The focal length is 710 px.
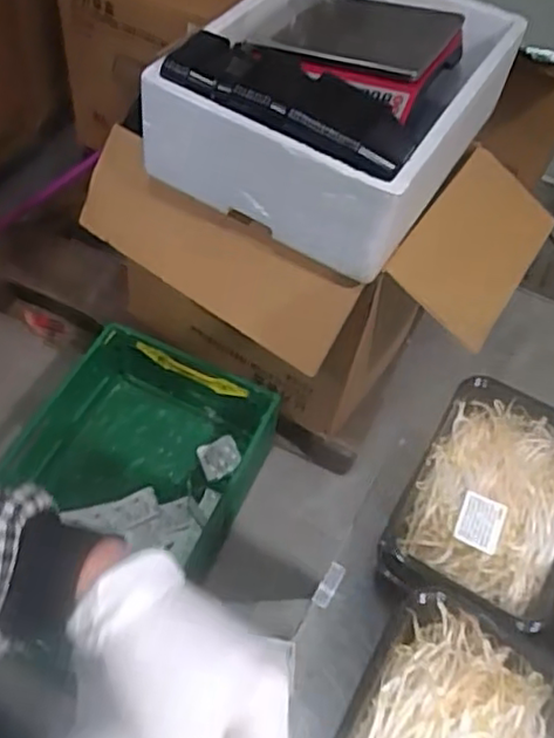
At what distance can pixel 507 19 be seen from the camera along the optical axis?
1154mm

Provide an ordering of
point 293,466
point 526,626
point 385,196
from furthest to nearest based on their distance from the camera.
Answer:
1. point 293,466
2. point 385,196
3. point 526,626

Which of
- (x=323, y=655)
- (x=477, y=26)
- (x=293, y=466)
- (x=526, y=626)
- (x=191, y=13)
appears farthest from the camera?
(x=293, y=466)

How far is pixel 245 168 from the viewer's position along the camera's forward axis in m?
0.972

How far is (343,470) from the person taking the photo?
5.023ft

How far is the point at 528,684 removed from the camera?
496 mm

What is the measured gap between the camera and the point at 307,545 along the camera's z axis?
4.775 feet

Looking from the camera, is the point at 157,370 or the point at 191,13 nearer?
the point at 191,13

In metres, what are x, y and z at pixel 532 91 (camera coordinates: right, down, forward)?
(0.542, -0.589, 1.468)

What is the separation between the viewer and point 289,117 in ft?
2.993

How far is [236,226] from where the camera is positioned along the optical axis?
110.5cm

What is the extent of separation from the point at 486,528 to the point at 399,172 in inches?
19.88

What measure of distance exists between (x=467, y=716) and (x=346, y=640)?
15.9cm

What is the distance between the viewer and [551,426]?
2.000 feet

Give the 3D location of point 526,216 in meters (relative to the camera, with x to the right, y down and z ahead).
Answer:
(0.431, -0.267, 1.221)

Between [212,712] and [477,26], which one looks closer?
[212,712]

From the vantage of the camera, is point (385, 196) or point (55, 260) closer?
point (385, 196)

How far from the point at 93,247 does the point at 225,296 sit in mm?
634

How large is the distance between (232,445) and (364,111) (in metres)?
0.862

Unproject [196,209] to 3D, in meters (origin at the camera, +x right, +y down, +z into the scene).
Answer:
(-0.130, -0.259, 1.121)

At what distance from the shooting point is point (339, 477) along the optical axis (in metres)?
1.557

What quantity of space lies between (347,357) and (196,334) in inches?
15.54

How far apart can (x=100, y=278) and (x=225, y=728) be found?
1.417 meters
